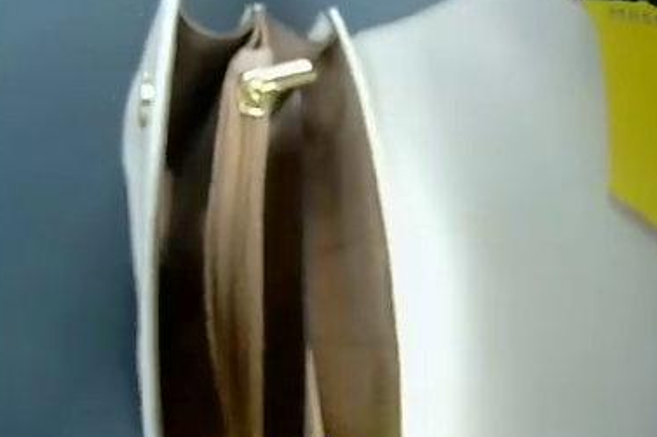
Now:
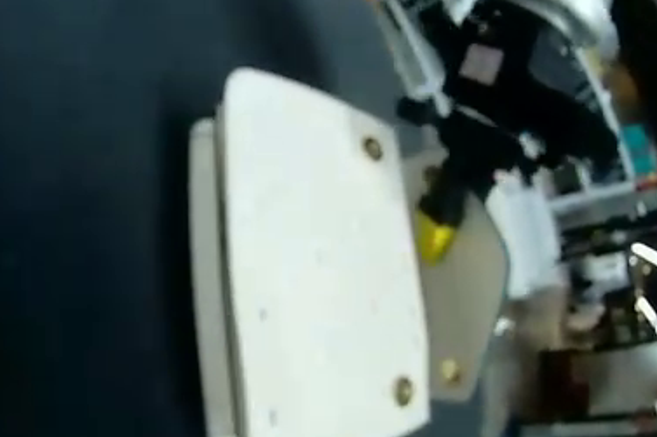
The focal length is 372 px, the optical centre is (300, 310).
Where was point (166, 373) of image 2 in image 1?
[43, 379]
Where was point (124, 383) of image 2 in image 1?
[3, 380]
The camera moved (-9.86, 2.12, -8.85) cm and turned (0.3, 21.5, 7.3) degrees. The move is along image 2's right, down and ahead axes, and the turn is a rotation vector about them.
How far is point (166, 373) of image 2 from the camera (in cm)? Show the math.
Match in image 1: (43, 379)
Lens distortion: too large to triangulate
Depth ~ 18.2 cm
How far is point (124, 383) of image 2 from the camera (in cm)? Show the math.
Match in image 1: (3, 380)
Lens distortion: too large to triangulate
Depth ~ 16.5 cm
